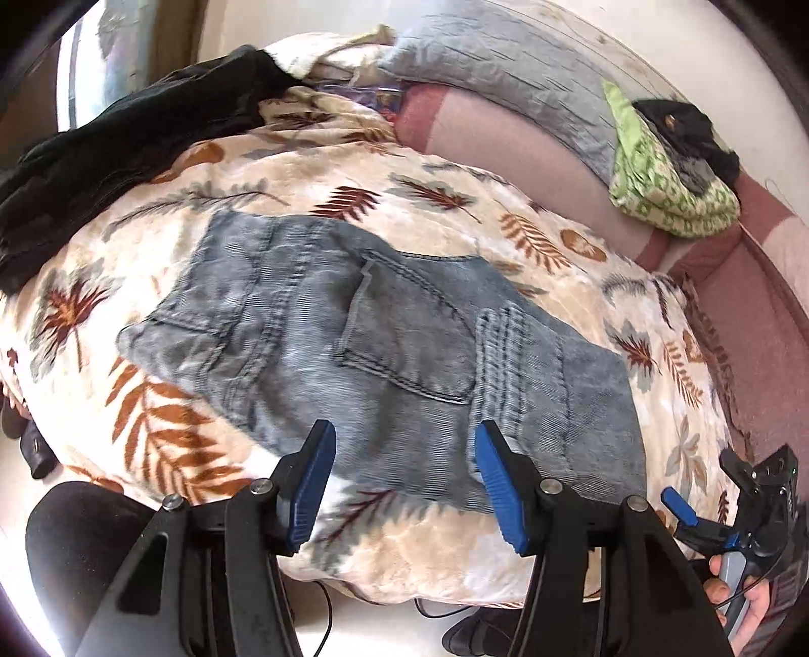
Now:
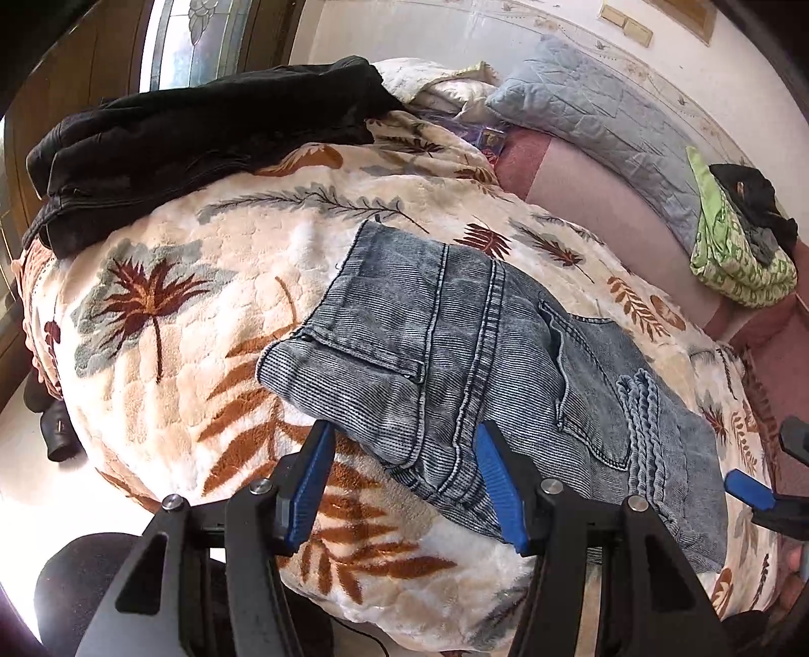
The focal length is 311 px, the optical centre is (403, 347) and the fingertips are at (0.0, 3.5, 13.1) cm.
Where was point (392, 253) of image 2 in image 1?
[229, 236]
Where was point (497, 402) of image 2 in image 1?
[289, 344]
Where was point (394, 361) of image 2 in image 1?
[205, 323]
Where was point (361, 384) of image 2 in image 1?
[169, 344]
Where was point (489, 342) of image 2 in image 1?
[287, 296]
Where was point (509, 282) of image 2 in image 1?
[325, 239]
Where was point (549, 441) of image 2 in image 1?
[329, 374]
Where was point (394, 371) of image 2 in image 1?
[204, 331]
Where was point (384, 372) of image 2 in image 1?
[196, 333]
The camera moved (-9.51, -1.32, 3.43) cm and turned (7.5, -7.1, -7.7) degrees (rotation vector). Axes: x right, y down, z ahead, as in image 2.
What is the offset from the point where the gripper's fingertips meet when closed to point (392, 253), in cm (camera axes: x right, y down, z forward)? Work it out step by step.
Same point in image 1: (229, 236)
Lens distortion: too large to triangulate
Estimated depth ~ 20.2 cm
Right of the camera ~ -0.7 cm
Down from the camera ~ -6.3 cm
Offset = (right, down, depth) - fingertips = (-0.7, -6.3, 20.2) - (0.0, 3.5, 13.1) = (-0.7, -9.8, 7.1) cm
Between the fingers? no
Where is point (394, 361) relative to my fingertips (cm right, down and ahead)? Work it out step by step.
Same point in image 1: (205, 323)
Lens distortion: too large to triangulate
Estimated depth ~ 14.5 cm
Right of the camera = (x - centre x) * depth / focal length = (394 - 403) * 14.5 / 311 = -0.4 cm
Down from the camera = (y - centre y) * depth / focal length = (361 - 347) * 14.5 / 311 = 0.7 cm
Offset = (right, down, depth) - fingertips = (-0.4, 0.7, 14.5) - (0.0, 3.5, 13.1) = (-0.4, -2.8, 1.4) cm
Between the fingers? no
